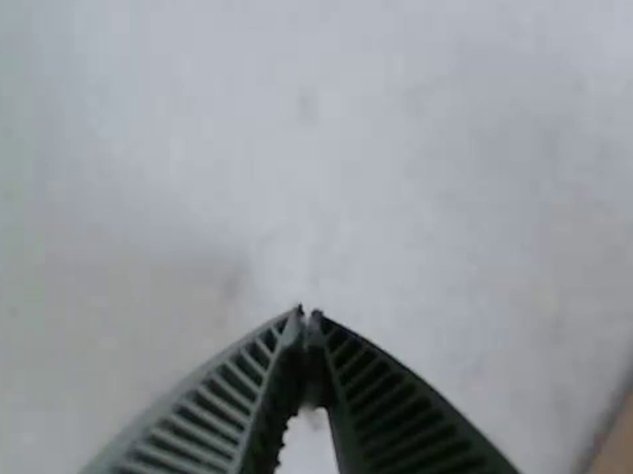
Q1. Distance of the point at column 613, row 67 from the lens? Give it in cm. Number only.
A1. 15.1

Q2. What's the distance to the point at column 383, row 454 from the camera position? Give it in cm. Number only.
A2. 9.1

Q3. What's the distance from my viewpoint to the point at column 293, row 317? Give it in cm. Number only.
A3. 12.4

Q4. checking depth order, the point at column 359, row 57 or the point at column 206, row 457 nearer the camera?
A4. point at column 206, row 457

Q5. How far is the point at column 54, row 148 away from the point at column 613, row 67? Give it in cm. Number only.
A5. 14.6

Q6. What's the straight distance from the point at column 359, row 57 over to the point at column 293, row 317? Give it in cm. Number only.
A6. 7.2

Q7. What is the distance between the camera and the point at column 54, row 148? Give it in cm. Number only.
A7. 15.8

